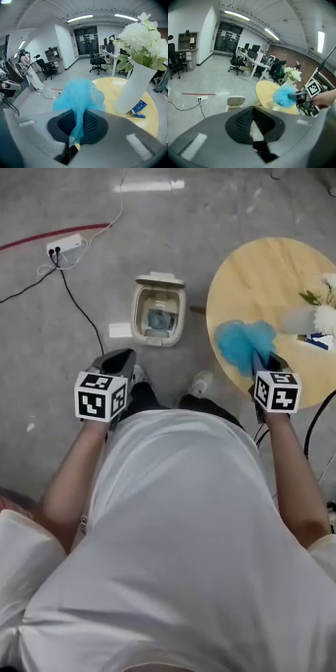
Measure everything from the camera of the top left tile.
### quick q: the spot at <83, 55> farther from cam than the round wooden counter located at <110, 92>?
Yep.

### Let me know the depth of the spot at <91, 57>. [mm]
About 1697 mm.

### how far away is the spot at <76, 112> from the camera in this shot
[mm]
About 89 mm.

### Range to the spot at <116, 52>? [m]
About 0.941 m.

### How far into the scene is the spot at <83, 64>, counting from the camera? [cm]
About 284.0 cm.

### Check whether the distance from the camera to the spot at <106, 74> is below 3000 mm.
Yep.

